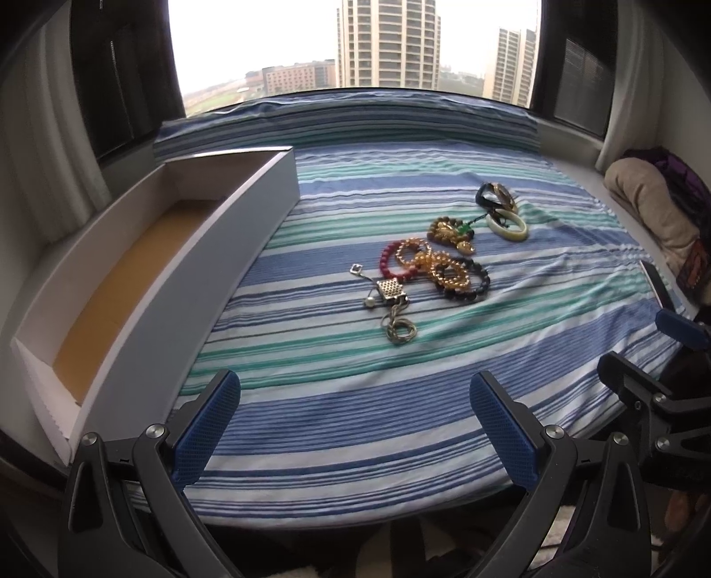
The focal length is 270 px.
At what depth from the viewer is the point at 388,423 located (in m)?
0.222

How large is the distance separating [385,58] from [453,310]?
0.817m

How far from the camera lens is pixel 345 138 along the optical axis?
2.096 ft

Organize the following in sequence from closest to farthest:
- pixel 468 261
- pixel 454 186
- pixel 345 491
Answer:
pixel 345 491
pixel 468 261
pixel 454 186

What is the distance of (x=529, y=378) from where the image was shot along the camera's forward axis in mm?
238

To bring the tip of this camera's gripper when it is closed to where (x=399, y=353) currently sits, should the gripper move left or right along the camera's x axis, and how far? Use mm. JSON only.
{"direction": "right", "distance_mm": 46}

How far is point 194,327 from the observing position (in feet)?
0.837

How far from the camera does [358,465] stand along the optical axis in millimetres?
197

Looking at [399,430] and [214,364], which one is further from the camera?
[214,364]

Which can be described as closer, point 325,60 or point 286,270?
point 286,270

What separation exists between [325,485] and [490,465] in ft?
0.476

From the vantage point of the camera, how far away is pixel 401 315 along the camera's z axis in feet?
0.975

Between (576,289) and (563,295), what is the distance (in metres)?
0.037

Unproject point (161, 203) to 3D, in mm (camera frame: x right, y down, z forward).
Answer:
(-402, -190, 452)

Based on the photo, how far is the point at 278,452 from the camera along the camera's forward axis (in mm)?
204

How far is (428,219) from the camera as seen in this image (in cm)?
41.3

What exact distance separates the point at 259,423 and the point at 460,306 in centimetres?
24.9

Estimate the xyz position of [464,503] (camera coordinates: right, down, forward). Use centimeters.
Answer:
(9.9, 18.7, 17.7)

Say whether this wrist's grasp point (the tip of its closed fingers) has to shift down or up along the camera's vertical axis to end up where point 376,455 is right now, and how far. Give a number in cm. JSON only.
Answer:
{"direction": "down", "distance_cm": 10.1}

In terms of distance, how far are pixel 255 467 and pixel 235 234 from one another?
0.251m

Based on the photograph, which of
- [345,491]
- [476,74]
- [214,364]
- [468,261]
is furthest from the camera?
[476,74]

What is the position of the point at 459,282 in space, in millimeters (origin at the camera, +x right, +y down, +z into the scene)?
(133, -15, 323)

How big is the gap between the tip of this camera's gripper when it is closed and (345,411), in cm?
12.3

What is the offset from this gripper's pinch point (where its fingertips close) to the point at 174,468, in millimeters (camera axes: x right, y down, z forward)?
(-53, 17, -74)

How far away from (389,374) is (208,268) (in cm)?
21.7

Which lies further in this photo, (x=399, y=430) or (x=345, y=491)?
(x=399, y=430)

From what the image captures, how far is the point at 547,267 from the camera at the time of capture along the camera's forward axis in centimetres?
33.3
